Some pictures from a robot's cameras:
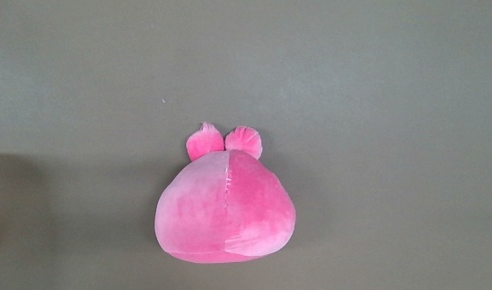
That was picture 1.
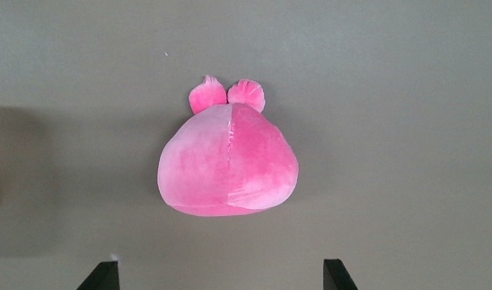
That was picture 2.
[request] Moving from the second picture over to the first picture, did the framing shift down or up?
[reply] up
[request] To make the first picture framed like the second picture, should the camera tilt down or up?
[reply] down
